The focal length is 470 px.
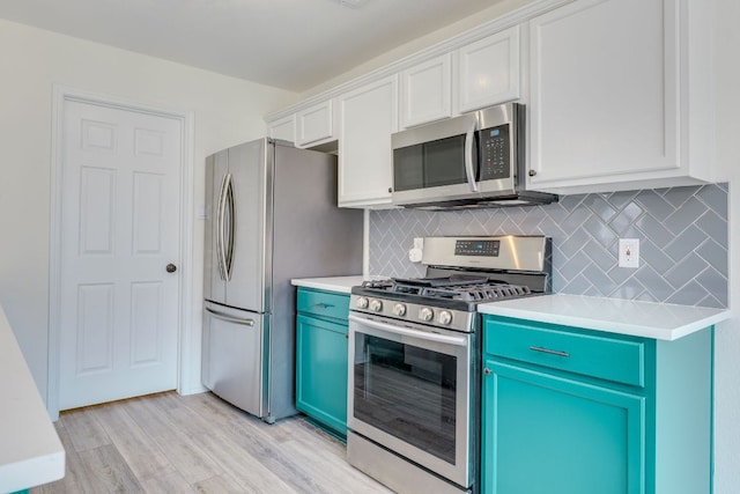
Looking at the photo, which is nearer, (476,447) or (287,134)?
(476,447)

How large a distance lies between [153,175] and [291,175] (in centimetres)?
113

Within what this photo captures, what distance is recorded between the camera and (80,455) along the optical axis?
96.0 inches

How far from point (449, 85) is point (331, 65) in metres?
1.38

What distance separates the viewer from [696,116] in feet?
5.39

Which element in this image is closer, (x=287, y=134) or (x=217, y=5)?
(x=217, y=5)

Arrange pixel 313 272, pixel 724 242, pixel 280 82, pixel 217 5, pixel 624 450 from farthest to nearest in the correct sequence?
pixel 280 82 > pixel 313 272 > pixel 217 5 > pixel 724 242 > pixel 624 450

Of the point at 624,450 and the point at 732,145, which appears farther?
the point at 732,145

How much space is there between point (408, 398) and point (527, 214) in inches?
42.1

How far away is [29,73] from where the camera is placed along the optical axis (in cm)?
286

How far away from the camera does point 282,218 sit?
2934 mm

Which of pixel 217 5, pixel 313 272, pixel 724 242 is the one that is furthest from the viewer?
pixel 313 272

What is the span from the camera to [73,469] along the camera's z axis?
2.30 metres

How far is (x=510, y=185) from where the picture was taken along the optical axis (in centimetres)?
202

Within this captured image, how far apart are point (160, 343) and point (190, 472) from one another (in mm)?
1378

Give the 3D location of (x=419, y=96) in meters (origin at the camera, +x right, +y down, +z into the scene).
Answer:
(0.26, -0.80, 2.50)

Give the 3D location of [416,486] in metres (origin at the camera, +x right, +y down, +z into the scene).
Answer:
(0.20, 1.03, 2.01)

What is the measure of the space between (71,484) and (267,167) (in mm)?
1893

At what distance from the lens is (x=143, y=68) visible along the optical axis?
3.28 meters

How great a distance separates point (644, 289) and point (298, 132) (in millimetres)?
2429

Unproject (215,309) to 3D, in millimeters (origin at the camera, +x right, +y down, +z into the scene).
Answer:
(-1096, 443, 3328)

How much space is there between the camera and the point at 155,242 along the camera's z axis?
11.1 ft

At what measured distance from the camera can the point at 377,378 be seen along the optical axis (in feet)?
7.38
